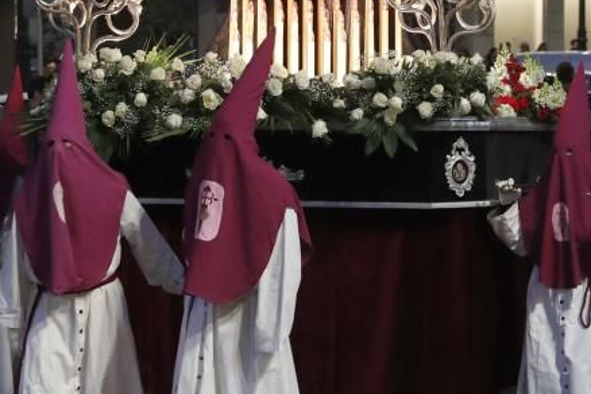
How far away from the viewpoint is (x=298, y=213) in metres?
8.61

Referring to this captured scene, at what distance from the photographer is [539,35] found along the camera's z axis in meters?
51.2

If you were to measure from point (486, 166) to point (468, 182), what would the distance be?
140mm

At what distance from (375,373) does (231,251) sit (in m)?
1.47

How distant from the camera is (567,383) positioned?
9280mm

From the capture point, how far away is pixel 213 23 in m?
39.1

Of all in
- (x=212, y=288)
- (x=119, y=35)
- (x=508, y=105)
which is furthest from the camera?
(x=119, y=35)

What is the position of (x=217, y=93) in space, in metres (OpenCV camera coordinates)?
(-0.40, -0.54, 9.77)

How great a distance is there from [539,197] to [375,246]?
0.87 metres

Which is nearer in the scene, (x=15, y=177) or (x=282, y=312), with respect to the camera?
(x=282, y=312)

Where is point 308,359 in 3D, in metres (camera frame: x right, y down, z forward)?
(0.07, 0.83, 9.66)

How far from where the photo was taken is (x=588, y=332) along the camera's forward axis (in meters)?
9.39

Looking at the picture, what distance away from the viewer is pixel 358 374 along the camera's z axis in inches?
376

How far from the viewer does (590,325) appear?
370 inches

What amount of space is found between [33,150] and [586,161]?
10.1ft

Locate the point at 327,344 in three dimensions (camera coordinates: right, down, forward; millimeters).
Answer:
(162, 753, 9625)

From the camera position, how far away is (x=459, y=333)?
9.45m

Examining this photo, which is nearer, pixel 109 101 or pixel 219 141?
pixel 219 141

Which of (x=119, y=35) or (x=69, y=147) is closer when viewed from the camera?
(x=69, y=147)

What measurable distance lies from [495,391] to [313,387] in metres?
0.95

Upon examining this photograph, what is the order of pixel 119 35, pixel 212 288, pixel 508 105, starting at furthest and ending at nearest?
pixel 119 35 → pixel 508 105 → pixel 212 288

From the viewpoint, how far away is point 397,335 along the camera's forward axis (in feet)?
31.2

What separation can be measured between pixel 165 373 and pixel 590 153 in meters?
2.51
